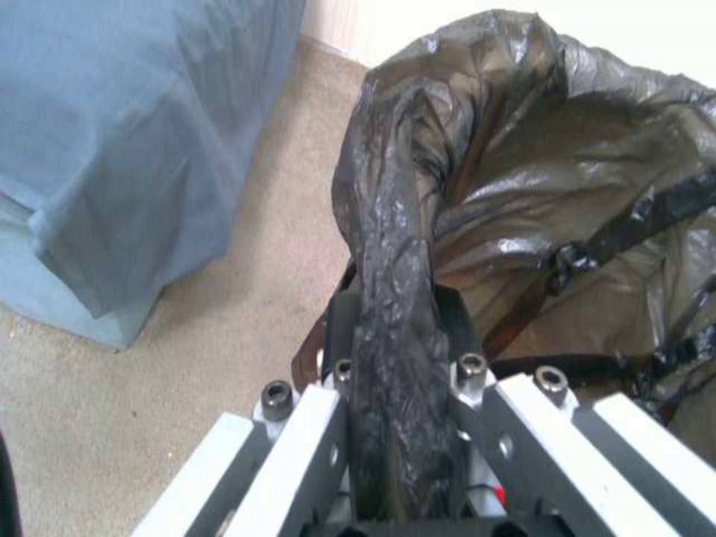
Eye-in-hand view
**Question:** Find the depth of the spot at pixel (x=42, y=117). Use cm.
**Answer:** 23.0 centimeters

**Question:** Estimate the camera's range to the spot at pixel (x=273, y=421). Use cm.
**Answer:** 9.5 centimeters

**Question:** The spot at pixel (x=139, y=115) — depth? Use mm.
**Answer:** 274 millimeters

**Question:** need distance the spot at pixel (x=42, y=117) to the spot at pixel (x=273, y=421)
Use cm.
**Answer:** 24.6 centimeters

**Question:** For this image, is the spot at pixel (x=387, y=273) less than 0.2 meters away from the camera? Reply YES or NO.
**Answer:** YES

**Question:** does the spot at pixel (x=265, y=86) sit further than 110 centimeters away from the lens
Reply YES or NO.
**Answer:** NO

